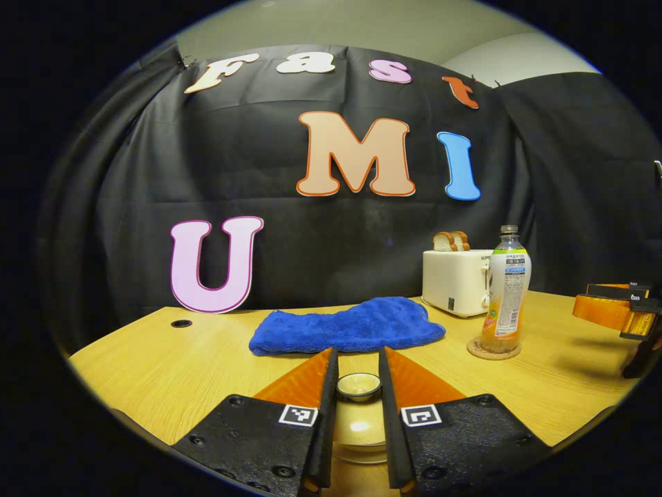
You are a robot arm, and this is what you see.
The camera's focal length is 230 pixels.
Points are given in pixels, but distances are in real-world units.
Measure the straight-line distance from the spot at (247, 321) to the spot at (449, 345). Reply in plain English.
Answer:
The direct distance between the spot at (247, 321) and the spot at (449, 345) works out to 43.3 centimeters.
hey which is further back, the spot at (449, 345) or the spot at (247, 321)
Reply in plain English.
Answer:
Ranking the spot at (449, 345) and the spot at (247, 321) by depth, the farther comes out as the spot at (247, 321).
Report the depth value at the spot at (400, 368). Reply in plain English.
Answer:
Along the camera's viewing axis, the spot at (400, 368) is 10.5 centimeters out.
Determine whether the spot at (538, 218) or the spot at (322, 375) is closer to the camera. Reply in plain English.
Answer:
In this photo, of the spot at (538, 218) and the spot at (322, 375), the one closer to the camera is the spot at (322, 375).
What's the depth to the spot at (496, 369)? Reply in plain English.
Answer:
The distance from the camera to the spot at (496, 369) is 18.2 centimeters.
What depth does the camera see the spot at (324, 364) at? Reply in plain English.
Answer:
Looking through the camera, the spot at (324, 364) is about 11.6 centimeters away.
